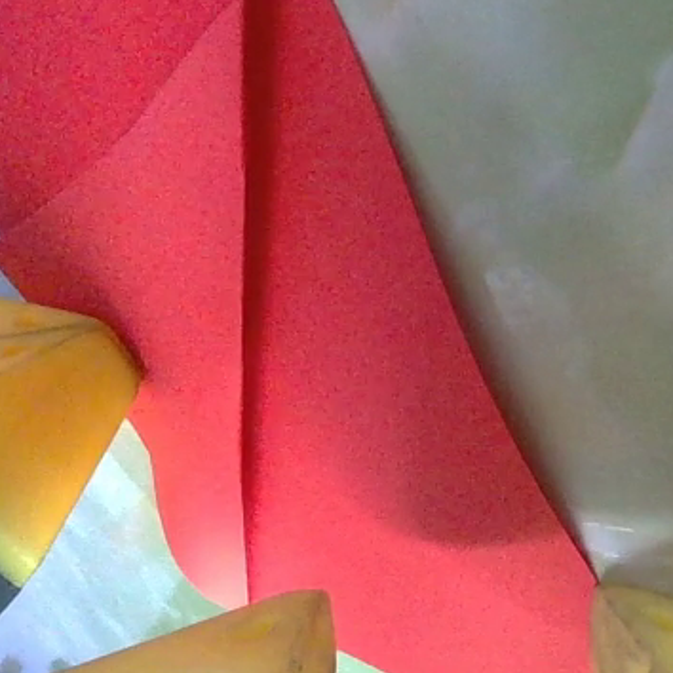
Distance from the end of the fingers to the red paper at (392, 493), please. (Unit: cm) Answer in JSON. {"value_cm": 2.1}
